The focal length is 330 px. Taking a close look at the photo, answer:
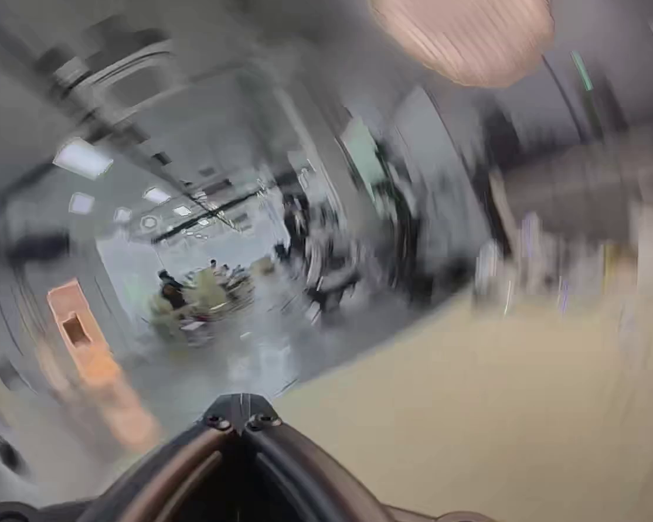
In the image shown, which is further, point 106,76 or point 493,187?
point 106,76

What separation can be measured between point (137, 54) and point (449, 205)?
3570 millimetres

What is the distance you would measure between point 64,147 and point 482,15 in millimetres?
4618

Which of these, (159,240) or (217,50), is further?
(159,240)

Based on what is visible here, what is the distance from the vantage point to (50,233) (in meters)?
5.713

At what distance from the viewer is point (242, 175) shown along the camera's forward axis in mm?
7844

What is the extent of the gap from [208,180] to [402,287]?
637.4 centimetres

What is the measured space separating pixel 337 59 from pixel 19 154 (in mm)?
7441

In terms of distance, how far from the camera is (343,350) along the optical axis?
8.988 feet

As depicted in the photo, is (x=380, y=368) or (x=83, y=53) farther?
(x=83, y=53)

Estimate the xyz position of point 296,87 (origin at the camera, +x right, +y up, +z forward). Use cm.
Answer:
(-47.9, 360.1, 629.0)

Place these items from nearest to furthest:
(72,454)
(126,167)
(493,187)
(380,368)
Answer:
(380,368), (493,187), (72,454), (126,167)

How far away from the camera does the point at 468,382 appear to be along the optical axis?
782mm

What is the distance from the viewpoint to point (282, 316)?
5254 mm

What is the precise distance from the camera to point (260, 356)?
3.551 meters

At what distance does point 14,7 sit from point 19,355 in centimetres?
692.7

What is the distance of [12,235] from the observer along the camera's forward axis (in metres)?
5.098

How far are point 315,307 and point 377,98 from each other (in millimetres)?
5700

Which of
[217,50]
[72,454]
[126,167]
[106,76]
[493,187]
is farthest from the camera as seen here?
[126,167]

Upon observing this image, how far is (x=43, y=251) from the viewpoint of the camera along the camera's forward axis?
558.1cm

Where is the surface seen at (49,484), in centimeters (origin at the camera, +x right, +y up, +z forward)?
(-186.8, -168.8, 143.2)

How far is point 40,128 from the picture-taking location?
14.118 feet

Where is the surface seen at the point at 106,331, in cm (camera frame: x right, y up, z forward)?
(-476.7, -162.4, 607.8)
